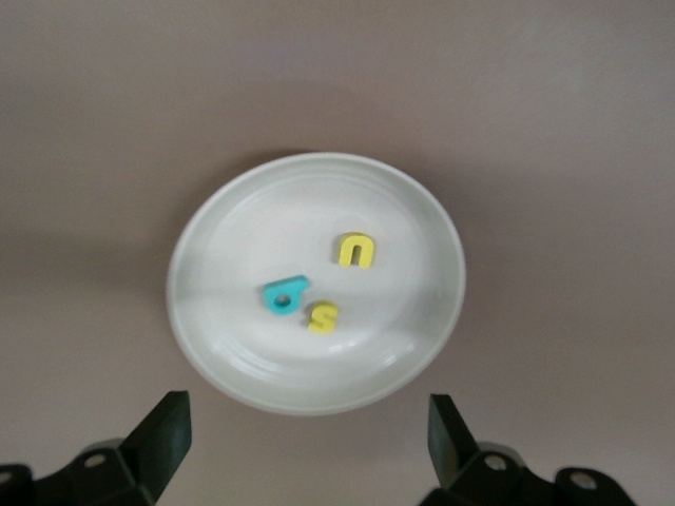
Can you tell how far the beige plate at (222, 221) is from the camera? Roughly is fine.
26 centimetres.
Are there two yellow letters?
Yes, two of the letters are yellow.
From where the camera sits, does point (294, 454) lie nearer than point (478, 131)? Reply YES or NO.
NO.
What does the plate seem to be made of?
It looks like glazed ceramic.
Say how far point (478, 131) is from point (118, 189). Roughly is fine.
23 centimetres.
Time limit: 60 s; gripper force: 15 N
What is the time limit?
60 s
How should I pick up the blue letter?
Pinch it gently by its edges.
